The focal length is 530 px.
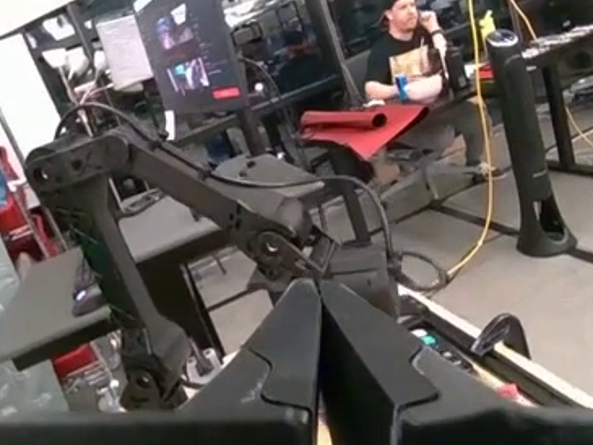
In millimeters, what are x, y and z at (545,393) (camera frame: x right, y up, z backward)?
(261, -180, -567)

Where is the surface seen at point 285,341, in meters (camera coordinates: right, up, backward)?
(-0.002, -0.017, -0.075)

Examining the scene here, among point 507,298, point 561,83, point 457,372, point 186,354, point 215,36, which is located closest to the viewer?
point 457,372

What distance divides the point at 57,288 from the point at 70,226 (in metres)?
0.80

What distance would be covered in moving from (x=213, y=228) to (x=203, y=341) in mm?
263

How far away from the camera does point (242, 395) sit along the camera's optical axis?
61 mm

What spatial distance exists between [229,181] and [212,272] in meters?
3.13

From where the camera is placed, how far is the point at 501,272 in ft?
8.14

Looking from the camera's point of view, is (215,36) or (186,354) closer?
(186,354)

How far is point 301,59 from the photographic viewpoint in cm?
364.4

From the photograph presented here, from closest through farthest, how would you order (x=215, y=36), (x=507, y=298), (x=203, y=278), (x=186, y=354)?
(x=186, y=354) < (x=215, y=36) < (x=507, y=298) < (x=203, y=278)

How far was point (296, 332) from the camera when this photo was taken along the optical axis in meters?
0.08

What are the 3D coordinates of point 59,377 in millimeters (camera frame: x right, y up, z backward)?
(-1022, -667, -2228)

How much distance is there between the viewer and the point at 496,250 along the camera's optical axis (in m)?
2.68

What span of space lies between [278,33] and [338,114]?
48.19 inches

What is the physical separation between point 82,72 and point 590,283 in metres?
2.96

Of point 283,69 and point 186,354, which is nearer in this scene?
point 186,354

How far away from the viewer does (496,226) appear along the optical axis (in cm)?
291.8

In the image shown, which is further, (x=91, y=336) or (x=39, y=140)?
(x=39, y=140)

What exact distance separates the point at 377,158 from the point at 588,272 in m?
1.68

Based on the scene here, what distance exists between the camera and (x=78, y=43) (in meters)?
3.23

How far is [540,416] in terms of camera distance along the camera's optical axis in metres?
0.04

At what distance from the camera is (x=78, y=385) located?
2.23 m
